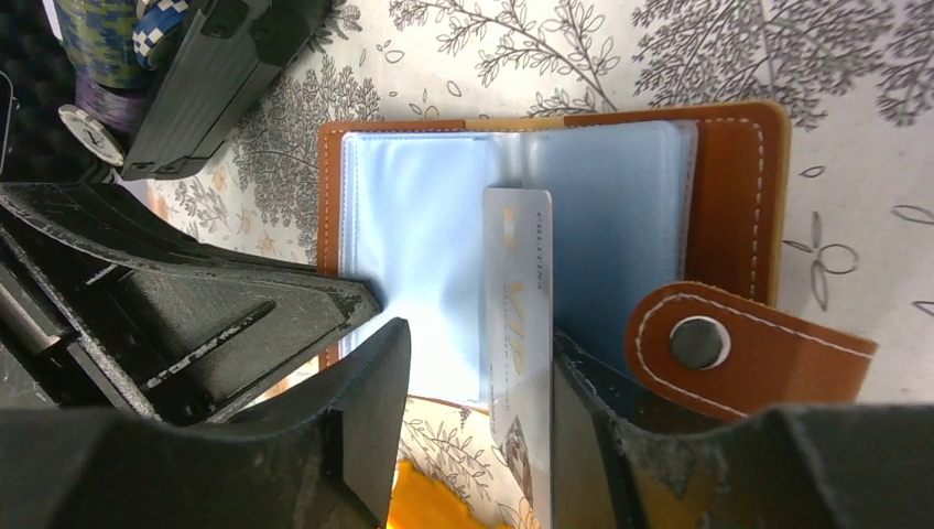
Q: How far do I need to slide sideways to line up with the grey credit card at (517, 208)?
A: 0.5 in to the right
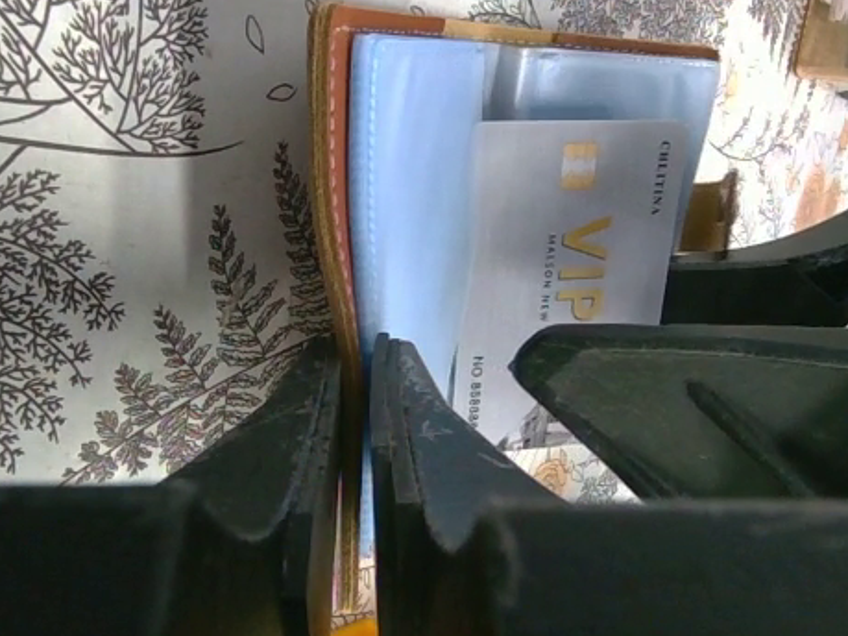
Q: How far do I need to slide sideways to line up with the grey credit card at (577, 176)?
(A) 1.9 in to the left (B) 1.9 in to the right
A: B
